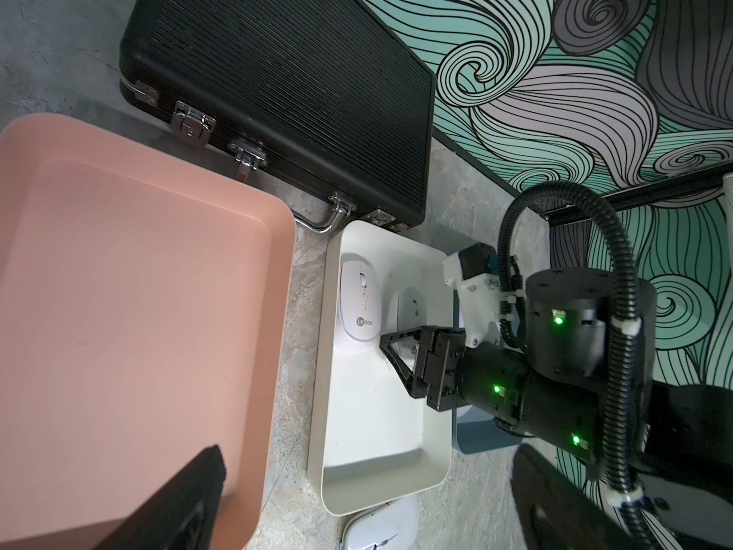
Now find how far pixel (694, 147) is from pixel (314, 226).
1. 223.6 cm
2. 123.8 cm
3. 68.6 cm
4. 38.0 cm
3

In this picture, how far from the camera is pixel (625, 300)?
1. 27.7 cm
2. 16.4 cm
2

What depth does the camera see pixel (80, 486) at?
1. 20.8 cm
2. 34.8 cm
1

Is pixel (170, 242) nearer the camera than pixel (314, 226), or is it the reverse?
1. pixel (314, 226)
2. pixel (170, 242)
2

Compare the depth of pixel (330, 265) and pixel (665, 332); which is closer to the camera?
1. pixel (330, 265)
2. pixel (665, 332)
1

